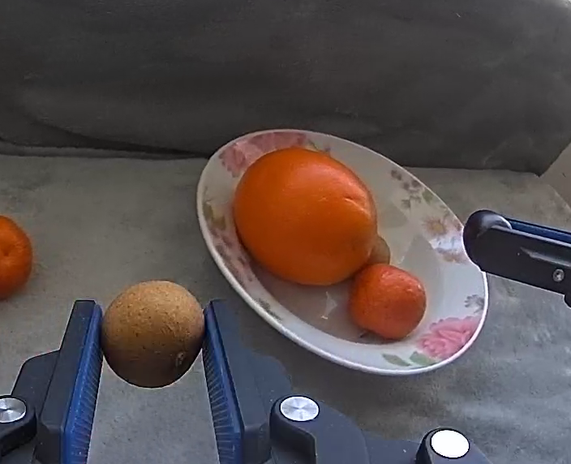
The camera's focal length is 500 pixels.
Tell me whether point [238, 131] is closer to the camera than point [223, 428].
No
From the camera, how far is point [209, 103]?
29.6 cm
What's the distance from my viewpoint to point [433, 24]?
32.2 cm
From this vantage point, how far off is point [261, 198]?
23.7 cm
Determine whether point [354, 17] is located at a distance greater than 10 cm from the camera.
Yes
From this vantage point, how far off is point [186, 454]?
18.2 cm
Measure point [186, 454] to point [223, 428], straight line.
11.2 cm
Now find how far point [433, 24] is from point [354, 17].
7.2 cm
